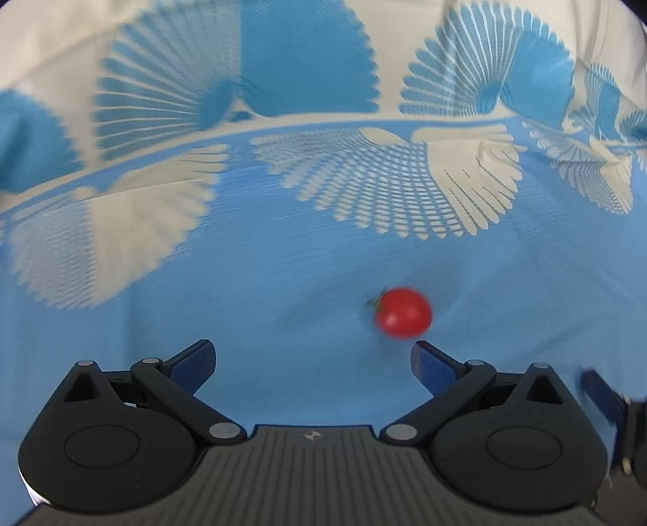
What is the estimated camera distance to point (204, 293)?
189 millimetres

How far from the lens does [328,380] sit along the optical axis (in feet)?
0.539

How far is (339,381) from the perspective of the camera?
16.3 centimetres

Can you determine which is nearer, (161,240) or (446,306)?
(446,306)

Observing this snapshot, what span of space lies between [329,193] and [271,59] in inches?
5.11

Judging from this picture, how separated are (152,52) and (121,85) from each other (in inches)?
1.51

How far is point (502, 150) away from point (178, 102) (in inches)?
12.16

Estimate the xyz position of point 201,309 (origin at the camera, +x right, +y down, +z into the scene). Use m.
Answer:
(-0.074, 0.025, 0.184)

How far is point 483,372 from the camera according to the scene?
0.277ft

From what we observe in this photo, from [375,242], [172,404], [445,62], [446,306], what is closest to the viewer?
[172,404]

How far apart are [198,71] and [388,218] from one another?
0.653ft

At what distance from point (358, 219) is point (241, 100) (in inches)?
5.90

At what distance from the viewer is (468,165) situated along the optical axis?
9.24 inches

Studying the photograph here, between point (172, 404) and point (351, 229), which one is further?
point (351, 229)

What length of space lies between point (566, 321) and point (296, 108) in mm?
295

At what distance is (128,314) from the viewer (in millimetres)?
181

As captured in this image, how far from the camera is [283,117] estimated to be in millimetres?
252

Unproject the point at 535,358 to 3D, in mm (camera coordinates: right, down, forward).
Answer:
(154, 61, 161)

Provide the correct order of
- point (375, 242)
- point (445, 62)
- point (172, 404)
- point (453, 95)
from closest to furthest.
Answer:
1. point (172, 404)
2. point (375, 242)
3. point (445, 62)
4. point (453, 95)

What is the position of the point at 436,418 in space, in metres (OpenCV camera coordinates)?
(0.030, 0.037, 0.064)

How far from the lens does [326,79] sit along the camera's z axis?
0.231m

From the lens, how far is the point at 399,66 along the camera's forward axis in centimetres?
23.0
